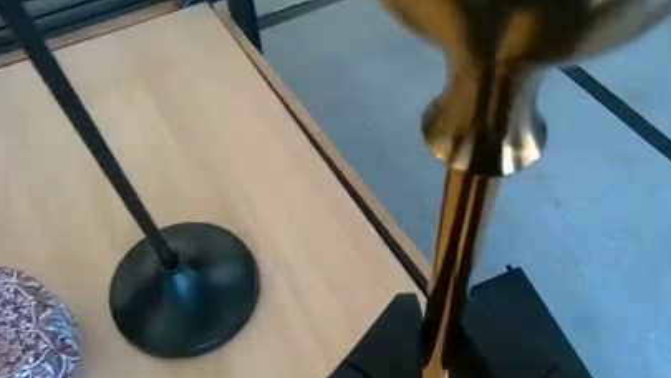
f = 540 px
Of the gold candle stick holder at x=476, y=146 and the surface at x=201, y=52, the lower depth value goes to the gold candle stick holder at x=476, y=146.
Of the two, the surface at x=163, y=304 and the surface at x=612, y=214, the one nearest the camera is the surface at x=163, y=304.
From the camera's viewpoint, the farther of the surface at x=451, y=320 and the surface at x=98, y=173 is the surface at x=98, y=173.
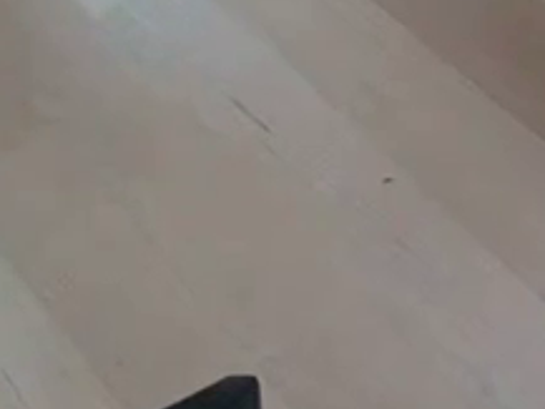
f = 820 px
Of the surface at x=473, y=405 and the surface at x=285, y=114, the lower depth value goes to the surface at x=473, y=405.
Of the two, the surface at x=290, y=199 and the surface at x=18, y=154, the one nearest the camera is the surface at x=290, y=199.
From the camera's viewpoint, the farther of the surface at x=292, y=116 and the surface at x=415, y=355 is the surface at x=292, y=116.
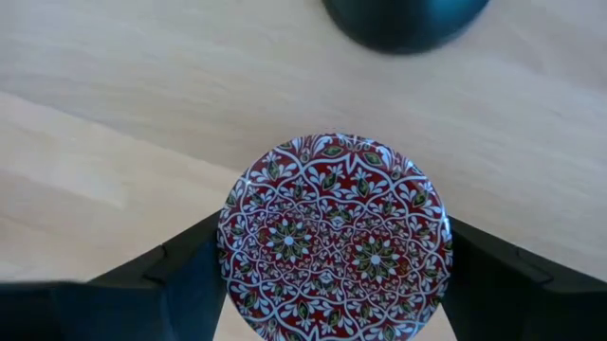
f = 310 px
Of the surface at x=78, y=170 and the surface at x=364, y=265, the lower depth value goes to the surface at x=364, y=265.
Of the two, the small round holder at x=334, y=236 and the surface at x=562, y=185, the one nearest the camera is the small round holder at x=334, y=236.
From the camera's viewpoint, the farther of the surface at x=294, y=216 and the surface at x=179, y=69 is the surface at x=179, y=69.
